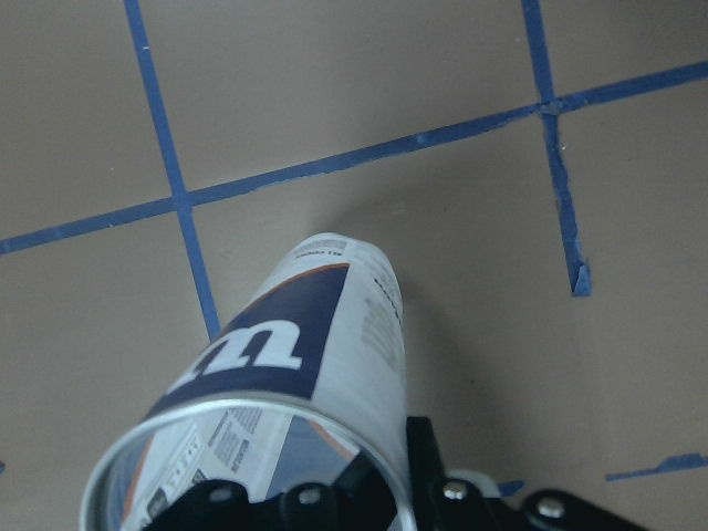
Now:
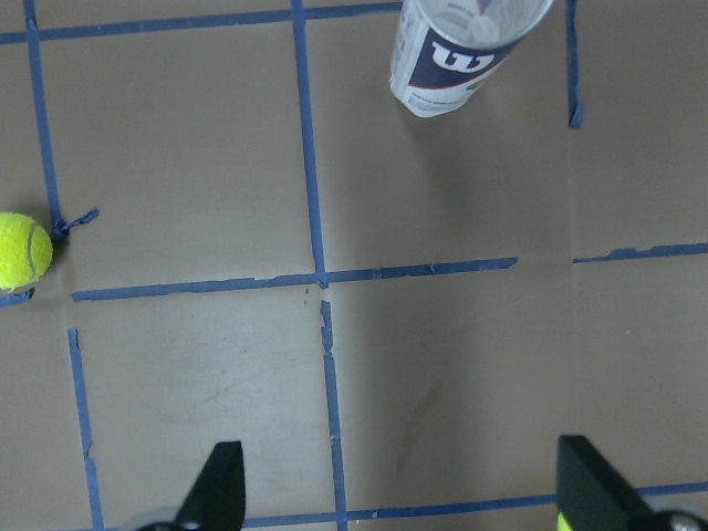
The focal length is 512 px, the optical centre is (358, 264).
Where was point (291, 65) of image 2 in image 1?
[184, 268]
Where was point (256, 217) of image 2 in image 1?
hidden
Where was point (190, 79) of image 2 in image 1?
[70, 300]
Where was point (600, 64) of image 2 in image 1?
[606, 203]
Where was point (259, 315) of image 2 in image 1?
out of view
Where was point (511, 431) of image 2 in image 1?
out of view
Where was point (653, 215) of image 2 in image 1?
out of view
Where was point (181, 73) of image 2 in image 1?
[59, 295]
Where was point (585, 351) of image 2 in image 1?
out of view
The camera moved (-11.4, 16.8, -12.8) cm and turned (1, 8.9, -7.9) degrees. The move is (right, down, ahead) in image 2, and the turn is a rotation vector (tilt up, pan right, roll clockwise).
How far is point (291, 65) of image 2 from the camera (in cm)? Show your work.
Same point in image 1: (184, 268)
Lens distortion: small
With the camera's turn undone = (184, 268) rotated by (-1, -8.9, 7.9) degrees = (90, 246)
Disparity in x = 90 - 291 = -201 px
Pixels from centre = 90 - 358 = -268 px
Depth = (focal length × move right - pixels from centre × move ahead) / disparity = (512 × (-11.4) - (-268) × (-12.8)) / (-201) = (-5836.8 - 3430.4) / (-201) = -9267.2 / (-201) = 46.1 cm
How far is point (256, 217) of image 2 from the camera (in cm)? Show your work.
Same point in image 1: hidden, so can't triangulate
Depth ≈ 47.6 cm
